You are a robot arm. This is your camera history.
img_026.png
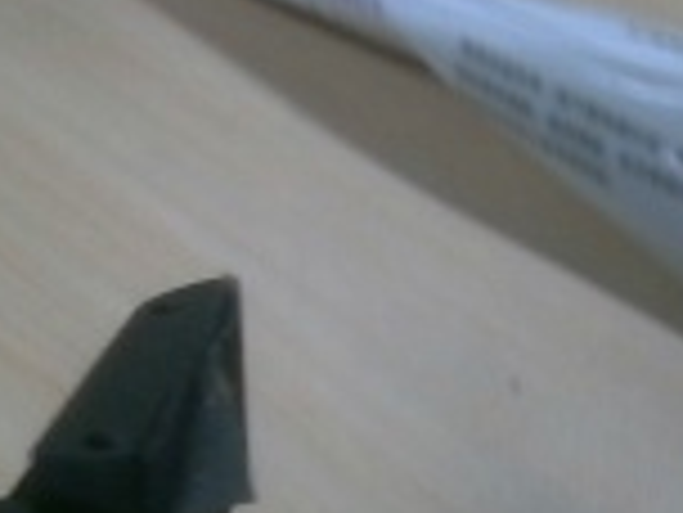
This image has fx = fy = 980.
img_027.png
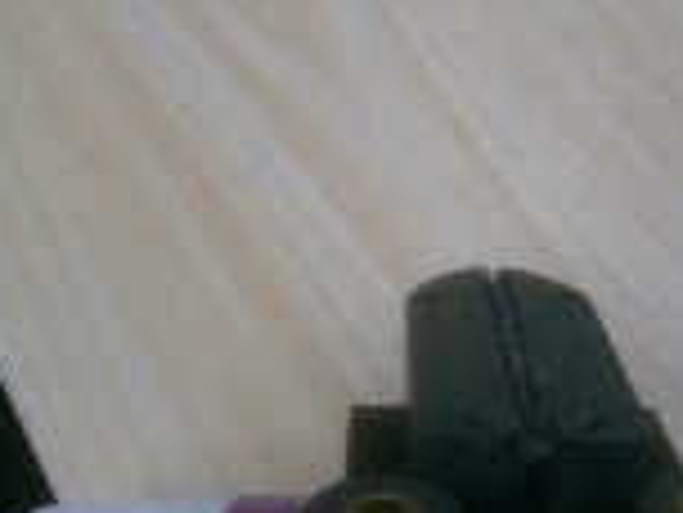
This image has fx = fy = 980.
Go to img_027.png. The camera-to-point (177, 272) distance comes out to 0.143 metres.
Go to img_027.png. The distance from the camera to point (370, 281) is 0.138 metres.
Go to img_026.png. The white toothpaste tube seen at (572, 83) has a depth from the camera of 0.148 metres.
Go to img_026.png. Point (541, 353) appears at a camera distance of 0.160 metres.
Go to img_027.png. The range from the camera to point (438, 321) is 0.096 metres.
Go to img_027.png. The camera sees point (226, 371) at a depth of 0.137 metres.
